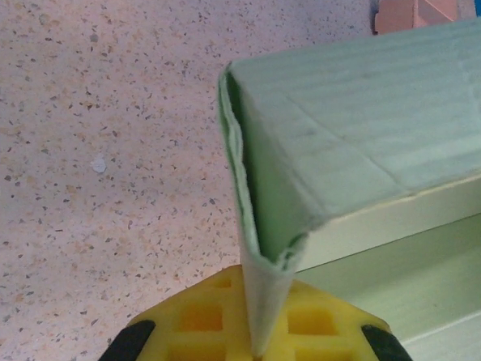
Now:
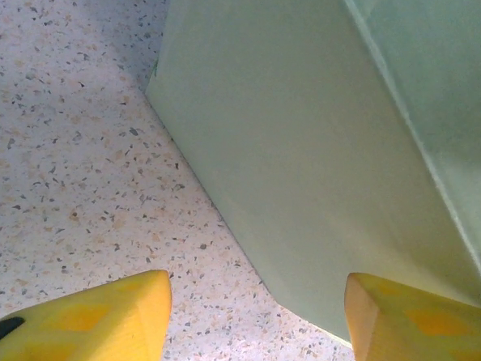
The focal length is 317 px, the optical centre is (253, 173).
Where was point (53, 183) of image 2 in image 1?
[160, 252]
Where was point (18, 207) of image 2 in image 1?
[138, 275]
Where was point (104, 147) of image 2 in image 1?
[193, 217]
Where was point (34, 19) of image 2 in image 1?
[138, 115]
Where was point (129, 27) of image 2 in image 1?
[204, 111]
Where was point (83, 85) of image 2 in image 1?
[175, 167]
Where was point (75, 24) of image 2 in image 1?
[167, 115]
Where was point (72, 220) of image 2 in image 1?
[175, 280]
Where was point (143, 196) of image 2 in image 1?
[221, 253]
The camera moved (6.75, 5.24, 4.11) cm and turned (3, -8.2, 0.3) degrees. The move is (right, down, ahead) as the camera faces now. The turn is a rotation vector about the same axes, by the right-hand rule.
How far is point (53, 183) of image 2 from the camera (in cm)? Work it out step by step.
Same point in image 1: (160, 252)
Lens distortion: small
Without the rotation = (160, 252) rotated by (-3, 8.2, -0.3) degrees = (207, 268)
Shift in x = 207 - 53 = 154 px
Pixels from centre = 207 - 253 = -46 px
Depth = (focal length * move right - pixels from centre * move ahead) / shift = (317 * 6.75 - (-46) * 4.11) / 154 = (2139.75 - (-189.06)) / 154 = 2328.81 / 154 = 15.1 cm
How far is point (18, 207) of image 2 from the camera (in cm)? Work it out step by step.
Same point in image 1: (138, 275)
Lens distortion: small
Without the rotation = (138, 275) rotated by (-3, 8.2, -0.3) degrees = (186, 290)
Shift in x = 186 - 18 = 168 px
Pixels from centre = 186 - 253 = -67 px
Depth = (focal length * move right - pixels from centre * move ahead) / shift = (317 * 6.75 - (-67) * 4.11) / 168 = (2139.75 - (-275.37)) / 168 = 2415.12 / 168 = 14.4 cm
